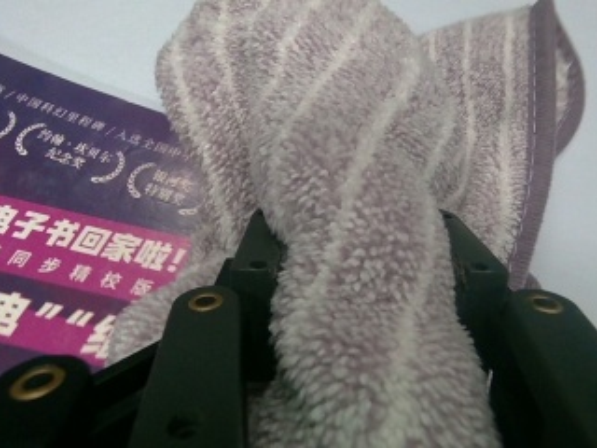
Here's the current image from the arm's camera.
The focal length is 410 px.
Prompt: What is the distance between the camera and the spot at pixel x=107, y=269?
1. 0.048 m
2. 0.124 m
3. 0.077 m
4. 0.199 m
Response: 2

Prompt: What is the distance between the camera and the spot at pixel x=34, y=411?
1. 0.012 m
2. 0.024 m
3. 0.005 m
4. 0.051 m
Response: 4

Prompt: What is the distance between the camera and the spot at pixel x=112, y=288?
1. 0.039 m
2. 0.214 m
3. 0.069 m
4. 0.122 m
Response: 4

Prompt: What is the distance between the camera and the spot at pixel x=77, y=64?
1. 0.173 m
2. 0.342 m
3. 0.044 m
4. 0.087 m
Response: 1

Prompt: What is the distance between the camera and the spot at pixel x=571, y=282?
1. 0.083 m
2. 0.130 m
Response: 2

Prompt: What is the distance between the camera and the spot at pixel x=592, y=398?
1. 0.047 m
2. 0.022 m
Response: 1

